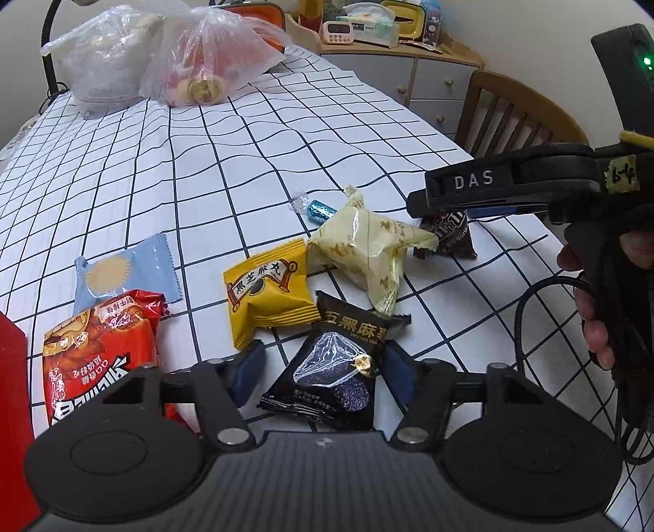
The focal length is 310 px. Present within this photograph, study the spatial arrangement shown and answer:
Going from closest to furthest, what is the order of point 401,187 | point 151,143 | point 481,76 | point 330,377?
point 330,377, point 401,187, point 151,143, point 481,76

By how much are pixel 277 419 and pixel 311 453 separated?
9.8 centimetres

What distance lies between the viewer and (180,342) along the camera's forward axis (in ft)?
0.54

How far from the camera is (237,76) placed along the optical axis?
36.8 centimetres

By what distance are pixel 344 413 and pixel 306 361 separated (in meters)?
0.03

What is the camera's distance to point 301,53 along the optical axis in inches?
22.17

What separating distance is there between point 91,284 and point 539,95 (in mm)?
1006

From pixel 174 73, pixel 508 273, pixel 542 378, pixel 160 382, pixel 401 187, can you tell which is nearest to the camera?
pixel 160 382

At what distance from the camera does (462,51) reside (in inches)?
29.52

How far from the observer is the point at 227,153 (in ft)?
0.94

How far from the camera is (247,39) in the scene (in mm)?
329

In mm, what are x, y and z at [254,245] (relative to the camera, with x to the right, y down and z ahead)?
(-50, -19, 216)

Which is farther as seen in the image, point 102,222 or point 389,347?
point 102,222

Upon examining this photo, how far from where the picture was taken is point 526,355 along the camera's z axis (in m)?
0.17

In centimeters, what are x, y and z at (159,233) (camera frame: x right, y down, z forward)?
(-13.0, -3.0, 21.6)

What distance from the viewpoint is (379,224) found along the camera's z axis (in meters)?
0.17

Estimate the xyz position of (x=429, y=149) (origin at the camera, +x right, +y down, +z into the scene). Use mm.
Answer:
(124, -143, 321)

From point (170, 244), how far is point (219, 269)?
0.05 meters

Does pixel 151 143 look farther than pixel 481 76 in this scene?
No

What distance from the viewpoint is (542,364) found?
6.47 inches

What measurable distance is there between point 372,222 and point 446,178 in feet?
0.18

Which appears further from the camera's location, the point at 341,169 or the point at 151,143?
the point at 151,143

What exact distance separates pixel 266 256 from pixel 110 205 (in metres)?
0.19
